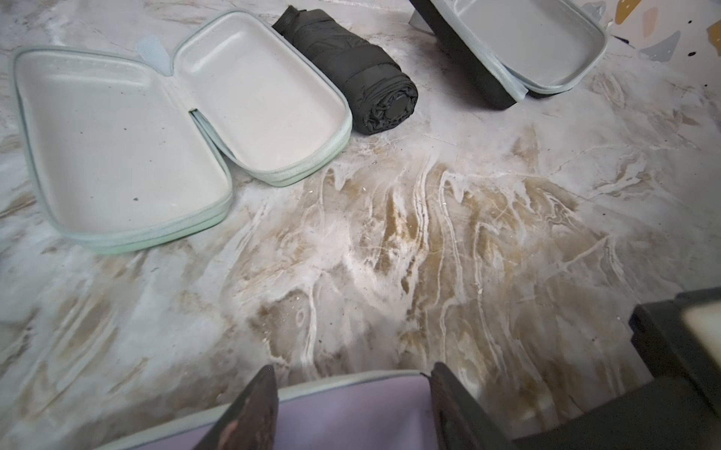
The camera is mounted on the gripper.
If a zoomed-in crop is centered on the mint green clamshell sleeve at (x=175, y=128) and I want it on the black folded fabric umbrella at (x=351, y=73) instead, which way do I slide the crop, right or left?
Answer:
Right.
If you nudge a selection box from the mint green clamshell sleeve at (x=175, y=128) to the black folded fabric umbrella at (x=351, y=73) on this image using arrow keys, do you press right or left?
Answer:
Right.
